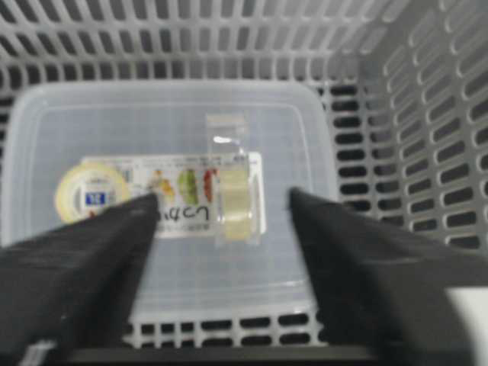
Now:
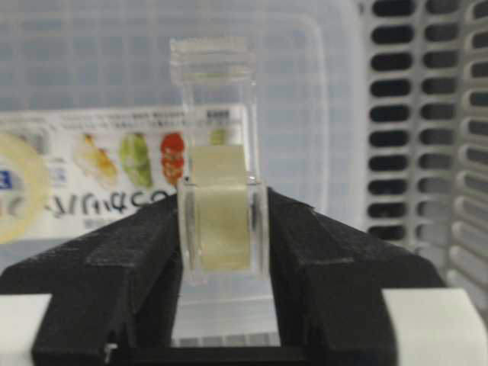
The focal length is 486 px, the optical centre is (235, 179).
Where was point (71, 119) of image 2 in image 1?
[148, 160]
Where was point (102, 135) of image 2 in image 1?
[167, 171]
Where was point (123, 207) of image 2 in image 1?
[177, 217]
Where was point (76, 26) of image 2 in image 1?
[156, 105]
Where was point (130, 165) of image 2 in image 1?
[183, 189]
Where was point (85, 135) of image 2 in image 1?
[156, 170]
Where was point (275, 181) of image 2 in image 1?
[279, 204]
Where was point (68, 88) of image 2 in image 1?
[148, 141]
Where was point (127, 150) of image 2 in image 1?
[182, 180]
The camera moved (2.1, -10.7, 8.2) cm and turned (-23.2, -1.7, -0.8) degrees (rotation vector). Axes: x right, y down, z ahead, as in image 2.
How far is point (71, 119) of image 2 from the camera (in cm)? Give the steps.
In image 1: (148, 160)
Lens distortion: small
With the camera's turn undone = (148, 160) rotated by (23.2, 1.7, 0.8) degrees = (156, -53)
Disparity in y = -53 − 119 = -172 px
Pixels from centre = -53 − 179 = -232 px
Depth = (focal length × move down − pixels from centre × move ahead) ÷ disparity = (486 × (-10.7) − (-232) × 8.2) ÷ (-172) = (-5200.2 − (-1902.4)) ÷ (-172) = -3297.8 ÷ (-172) = 19.2 cm
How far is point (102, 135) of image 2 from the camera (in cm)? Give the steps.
In image 1: (167, 171)
Lens distortion: small
With the camera's turn undone = (167, 171) rotated by (23.2, 1.7, 0.8) degrees = (178, -39)
Disparity in y = -39 − 135 = -174 px
Pixels from centre = -39 − 179 = -218 px
Depth = (focal length × move down − pixels from centre × move ahead) ÷ disparity = (486 × (-10.7) − (-218) × 8.2) ÷ (-174) = (-5200.2 − (-1787.6)) ÷ (-174) = -3412.6 ÷ (-174) = 19.6 cm
